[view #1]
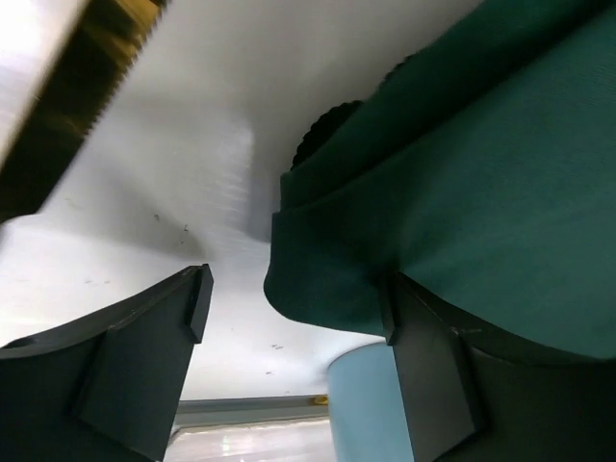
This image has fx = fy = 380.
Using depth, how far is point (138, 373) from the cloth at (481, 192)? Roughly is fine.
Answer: Straight line: 12 cm.
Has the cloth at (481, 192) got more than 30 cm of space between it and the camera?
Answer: Nope
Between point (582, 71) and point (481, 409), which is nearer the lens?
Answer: It looks like point (481, 409) is nearer.
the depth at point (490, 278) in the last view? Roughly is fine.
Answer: The depth is 18 cm.
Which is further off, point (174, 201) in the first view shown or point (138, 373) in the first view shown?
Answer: That would be point (174, 201) in the first view shown.
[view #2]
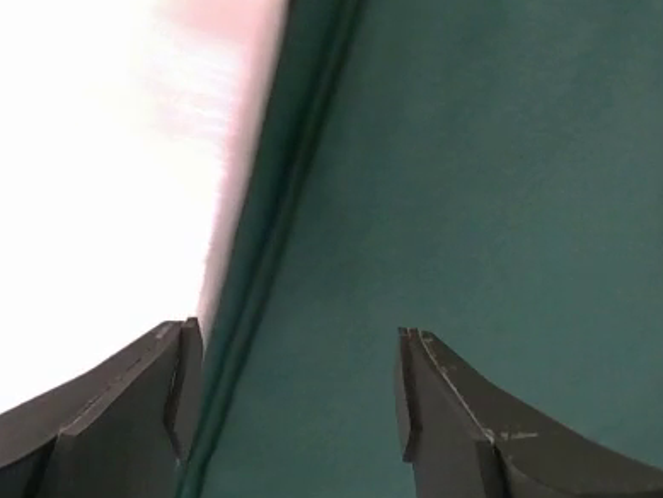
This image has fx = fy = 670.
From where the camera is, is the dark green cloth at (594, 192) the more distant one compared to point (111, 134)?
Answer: Yep
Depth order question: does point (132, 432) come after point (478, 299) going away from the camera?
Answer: Nope
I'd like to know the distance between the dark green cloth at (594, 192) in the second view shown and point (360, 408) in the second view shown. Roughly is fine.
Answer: Roughly 11 cm in a straight line.
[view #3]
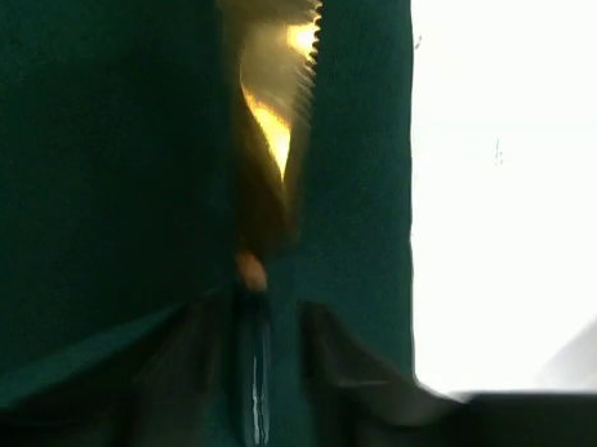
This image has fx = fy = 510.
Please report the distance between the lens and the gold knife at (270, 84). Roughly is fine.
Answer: Depth: 14 cm.
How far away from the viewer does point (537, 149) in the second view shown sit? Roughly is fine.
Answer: Around 21 cm.
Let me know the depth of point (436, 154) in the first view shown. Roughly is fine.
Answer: Maybe 11 cm.
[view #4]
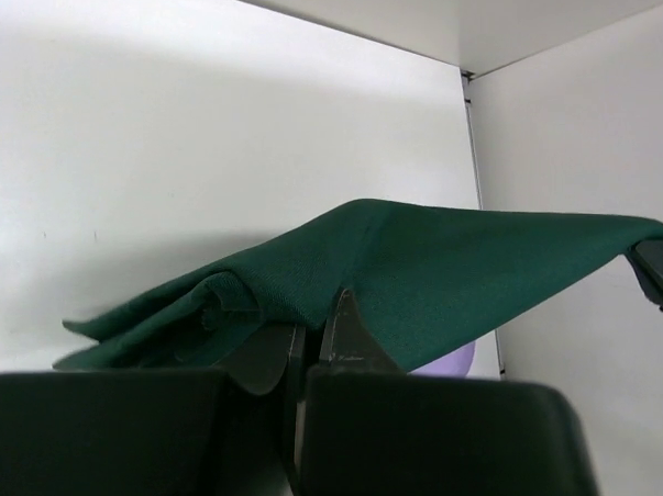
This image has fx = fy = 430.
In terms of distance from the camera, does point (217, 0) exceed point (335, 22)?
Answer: Nope
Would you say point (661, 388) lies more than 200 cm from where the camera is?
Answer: Nope
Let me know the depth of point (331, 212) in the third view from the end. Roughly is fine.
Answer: It's roughly 19 cm from the lens.
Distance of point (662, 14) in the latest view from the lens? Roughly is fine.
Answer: It's 70 cm away.
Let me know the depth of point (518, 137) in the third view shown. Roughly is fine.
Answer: Close to 23 cm.
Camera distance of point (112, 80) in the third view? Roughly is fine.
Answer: Depth: 12 cm.
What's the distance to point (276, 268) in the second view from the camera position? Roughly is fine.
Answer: Estimated at 19 cm.
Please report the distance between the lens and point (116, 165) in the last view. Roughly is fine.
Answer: Looks like 47 cm.
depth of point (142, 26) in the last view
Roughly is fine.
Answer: Its depth is about 50 cm.
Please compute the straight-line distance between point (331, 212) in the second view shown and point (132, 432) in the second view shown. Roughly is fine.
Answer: 10 cm
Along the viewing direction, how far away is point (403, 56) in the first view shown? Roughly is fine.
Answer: Depth: 10 cm.
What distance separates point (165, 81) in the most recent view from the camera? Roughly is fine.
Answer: Depth: 51 cm.
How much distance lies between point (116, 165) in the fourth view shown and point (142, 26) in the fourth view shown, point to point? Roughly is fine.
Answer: Roughly 17 cm in a straight line.
